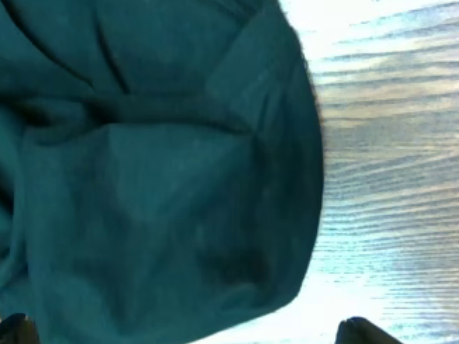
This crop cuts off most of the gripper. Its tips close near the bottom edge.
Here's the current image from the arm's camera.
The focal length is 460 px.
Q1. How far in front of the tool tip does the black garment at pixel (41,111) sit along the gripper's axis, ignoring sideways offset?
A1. Still 17.2 cm.

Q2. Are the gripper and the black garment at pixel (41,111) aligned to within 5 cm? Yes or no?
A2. No

